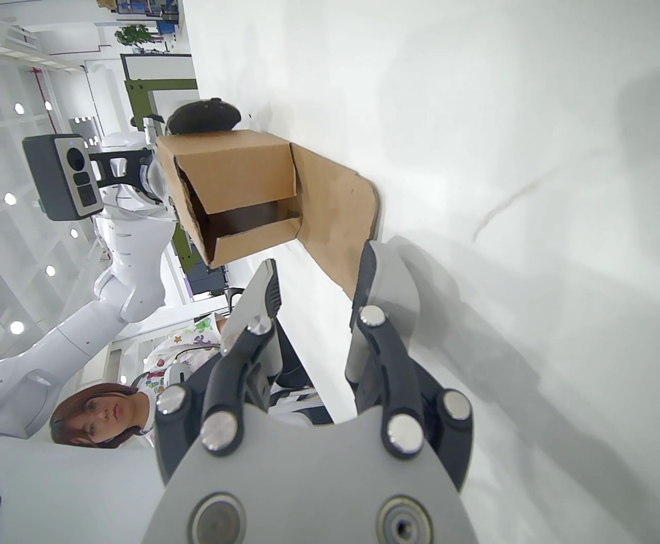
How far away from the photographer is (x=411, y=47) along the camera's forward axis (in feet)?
0.231

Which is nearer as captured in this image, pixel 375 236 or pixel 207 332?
pixel 375 236

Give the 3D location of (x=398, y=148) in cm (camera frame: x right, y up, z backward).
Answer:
(2.6, 3.9, -8.7)

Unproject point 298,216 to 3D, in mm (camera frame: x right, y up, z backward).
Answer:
(-22, 32, -192)

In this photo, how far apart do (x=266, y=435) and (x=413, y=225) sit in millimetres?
80

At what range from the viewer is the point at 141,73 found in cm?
112.0

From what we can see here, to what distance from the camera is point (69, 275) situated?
4401 millimetres

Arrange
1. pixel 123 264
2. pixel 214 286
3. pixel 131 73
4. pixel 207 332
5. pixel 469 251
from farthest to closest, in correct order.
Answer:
pixel 214 286, pixel 131 73, pixel 207 332, pixel 123 264, pixel 469 251

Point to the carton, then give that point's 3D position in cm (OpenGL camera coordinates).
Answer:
(231, 169), at (-6.0, 5.5, -15.3)

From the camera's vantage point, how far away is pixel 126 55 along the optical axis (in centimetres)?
107.9

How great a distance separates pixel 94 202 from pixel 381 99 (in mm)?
224

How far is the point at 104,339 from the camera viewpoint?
45.8 cm

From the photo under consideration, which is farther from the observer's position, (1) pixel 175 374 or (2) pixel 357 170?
(1) pixel 175 374

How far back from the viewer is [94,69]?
391.4 centimetres

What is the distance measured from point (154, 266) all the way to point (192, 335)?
51.6 centimetres

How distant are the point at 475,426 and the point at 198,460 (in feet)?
0.311

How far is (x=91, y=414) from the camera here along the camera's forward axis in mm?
612

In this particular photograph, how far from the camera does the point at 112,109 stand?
4324 millimetres
